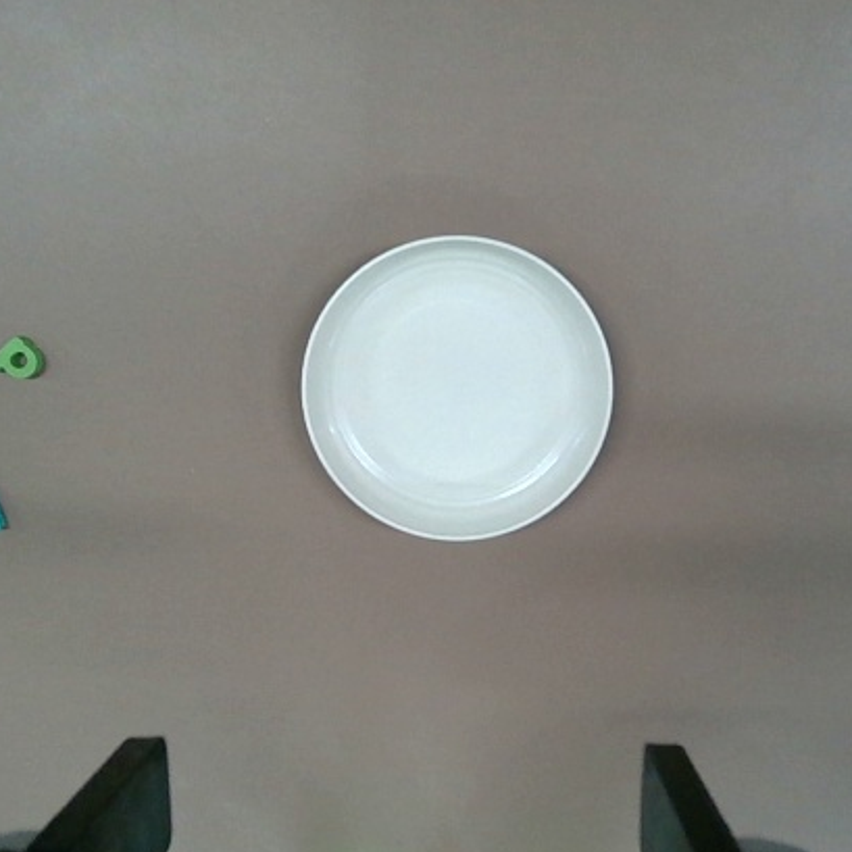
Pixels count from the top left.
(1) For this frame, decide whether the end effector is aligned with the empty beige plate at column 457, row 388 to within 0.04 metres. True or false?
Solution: false
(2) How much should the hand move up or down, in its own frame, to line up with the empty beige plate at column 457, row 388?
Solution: up by 0.07 metres
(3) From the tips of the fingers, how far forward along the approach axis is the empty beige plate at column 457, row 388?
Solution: 0.38 metres
